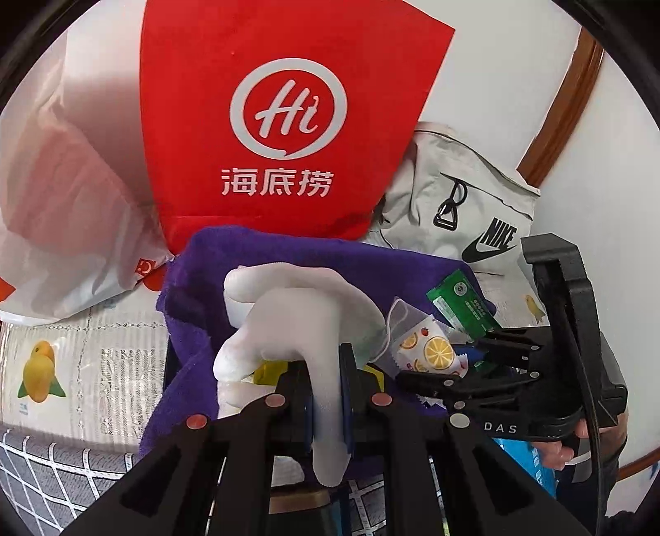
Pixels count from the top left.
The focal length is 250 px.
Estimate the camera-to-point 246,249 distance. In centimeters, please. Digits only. 23.2
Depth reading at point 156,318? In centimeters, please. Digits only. 19.3
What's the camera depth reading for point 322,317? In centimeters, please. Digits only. 11.0
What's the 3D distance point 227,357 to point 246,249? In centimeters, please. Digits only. 14.0
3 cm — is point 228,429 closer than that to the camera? no
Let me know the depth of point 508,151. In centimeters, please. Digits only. 40.2
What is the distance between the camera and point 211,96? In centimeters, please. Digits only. 12.4
